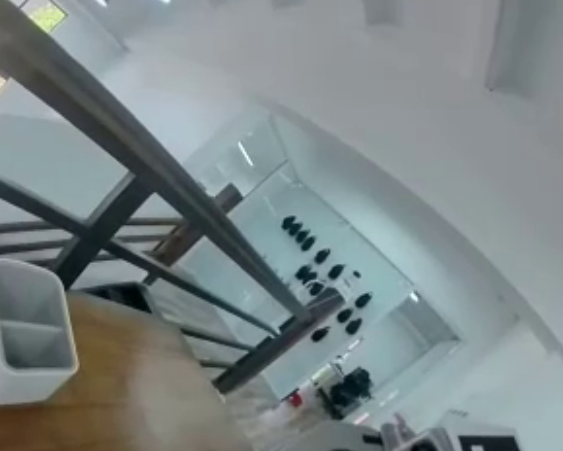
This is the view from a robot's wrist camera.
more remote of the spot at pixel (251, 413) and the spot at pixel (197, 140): The spot at pixel (197, 140)
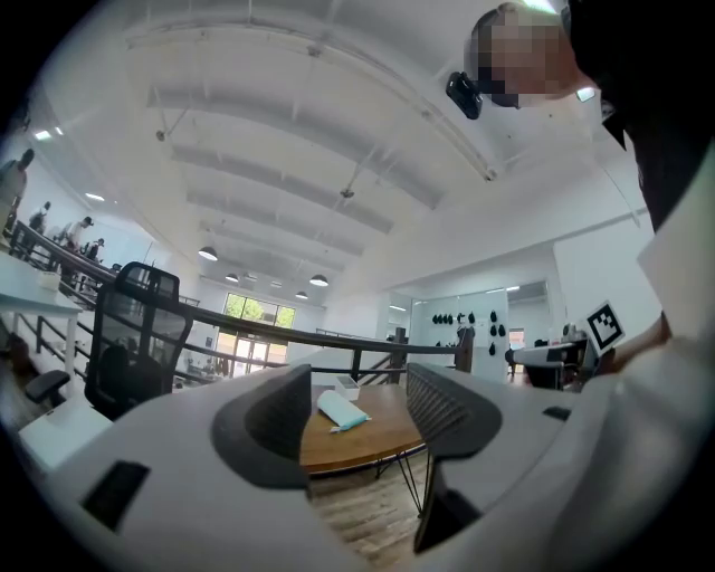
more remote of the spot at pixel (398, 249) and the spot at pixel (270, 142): The spot at pixel (398, 249)
